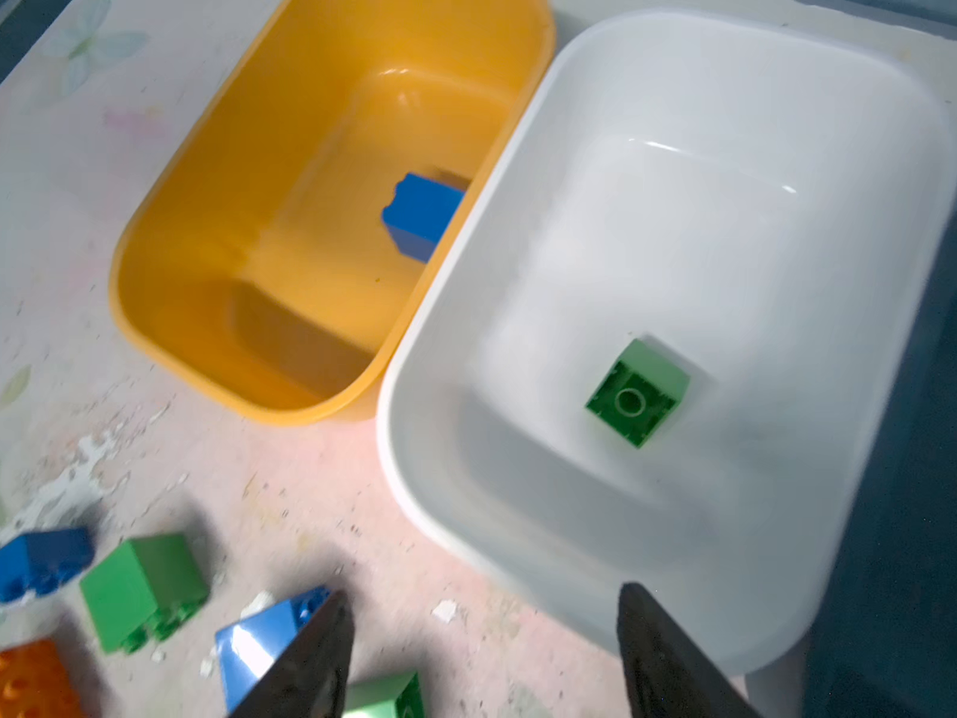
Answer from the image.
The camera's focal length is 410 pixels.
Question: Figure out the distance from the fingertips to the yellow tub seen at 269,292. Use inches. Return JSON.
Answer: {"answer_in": 9.2}

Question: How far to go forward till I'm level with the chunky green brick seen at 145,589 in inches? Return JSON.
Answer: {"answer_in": 2.8}

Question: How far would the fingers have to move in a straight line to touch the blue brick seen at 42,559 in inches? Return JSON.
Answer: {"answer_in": 10.5}

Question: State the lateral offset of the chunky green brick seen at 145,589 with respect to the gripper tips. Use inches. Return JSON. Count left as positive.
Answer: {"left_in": 6.4}

